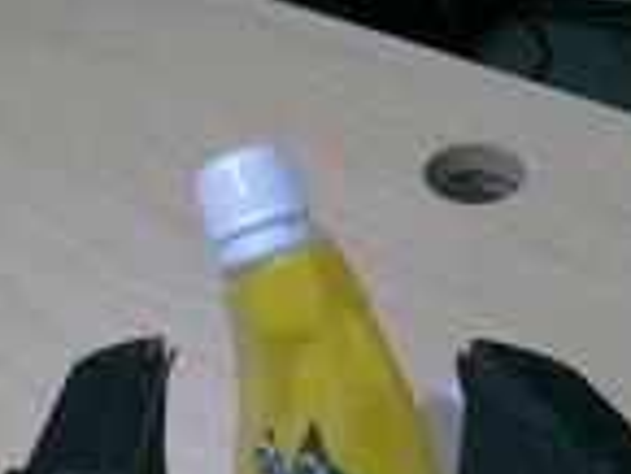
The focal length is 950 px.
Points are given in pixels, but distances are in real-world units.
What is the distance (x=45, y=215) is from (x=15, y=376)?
0.11 metres

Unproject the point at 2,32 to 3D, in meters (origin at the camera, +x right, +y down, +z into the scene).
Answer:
(-0.213, -0.138, 0.642)

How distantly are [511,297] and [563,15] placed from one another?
160.6cm

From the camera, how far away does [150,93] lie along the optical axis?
22.50 inches

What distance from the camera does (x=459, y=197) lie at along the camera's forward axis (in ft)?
1.63

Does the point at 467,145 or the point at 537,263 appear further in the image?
the point at 467,145

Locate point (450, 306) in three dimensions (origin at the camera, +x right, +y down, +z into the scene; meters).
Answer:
(0.058, 0.032, 0.424)

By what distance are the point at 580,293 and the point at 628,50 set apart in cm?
150.3

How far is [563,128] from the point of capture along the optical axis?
1.692ft

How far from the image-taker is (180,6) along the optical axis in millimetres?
645

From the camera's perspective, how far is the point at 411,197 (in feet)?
1.58

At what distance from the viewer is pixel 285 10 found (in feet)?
2.06

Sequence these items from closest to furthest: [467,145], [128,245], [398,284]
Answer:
[398,284] → [128,245] → [467,145]

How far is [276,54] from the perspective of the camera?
591 mm

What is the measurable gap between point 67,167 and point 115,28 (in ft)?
0.48

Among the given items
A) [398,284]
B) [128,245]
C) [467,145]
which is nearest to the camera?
[398,284]

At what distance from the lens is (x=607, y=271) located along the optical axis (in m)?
0.43

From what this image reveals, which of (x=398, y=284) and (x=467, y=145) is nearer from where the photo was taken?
(x=398, y=284)

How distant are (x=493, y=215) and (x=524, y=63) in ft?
4.60

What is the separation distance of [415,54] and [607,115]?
0.387ft

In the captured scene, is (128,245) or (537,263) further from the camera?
(128,245)

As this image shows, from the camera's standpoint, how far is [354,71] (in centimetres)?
57.0

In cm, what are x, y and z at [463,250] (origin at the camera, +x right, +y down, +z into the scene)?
(6.7, 0.7, 45.2)
